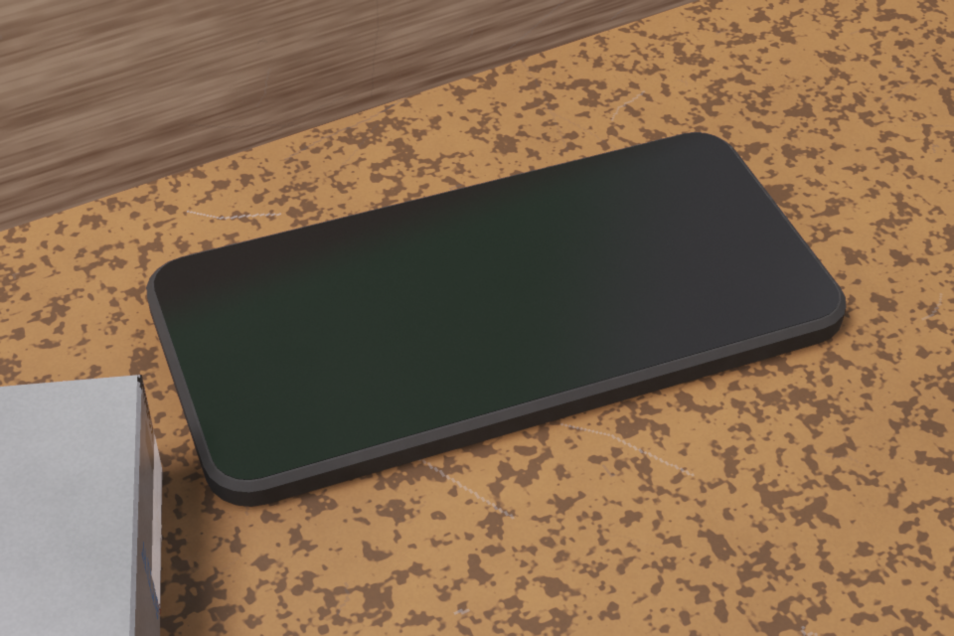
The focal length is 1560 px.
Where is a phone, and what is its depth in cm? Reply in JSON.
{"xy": [480, 313], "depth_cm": 35.9}
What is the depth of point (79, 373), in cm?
35.6
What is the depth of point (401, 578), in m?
0.318
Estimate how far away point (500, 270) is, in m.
0.369
